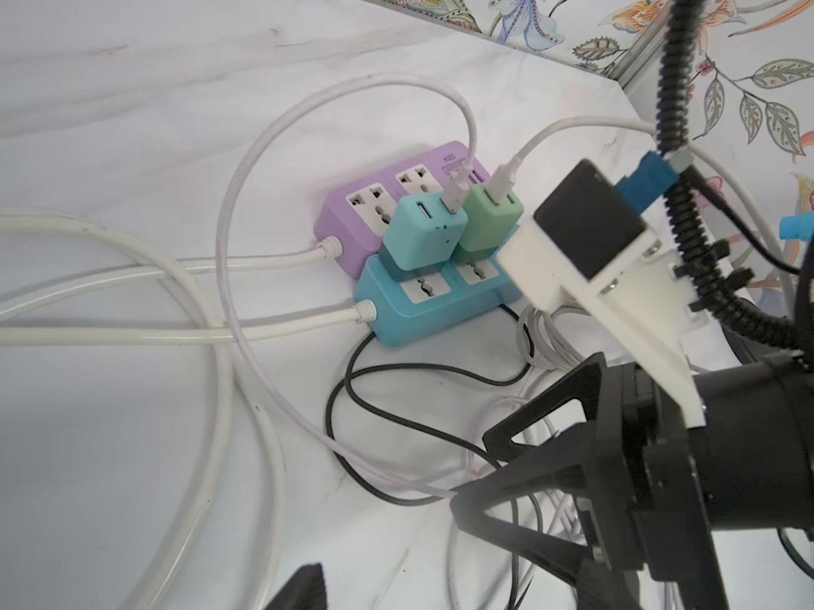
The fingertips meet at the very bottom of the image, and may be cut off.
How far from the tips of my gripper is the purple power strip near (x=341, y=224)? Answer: 222 mm.
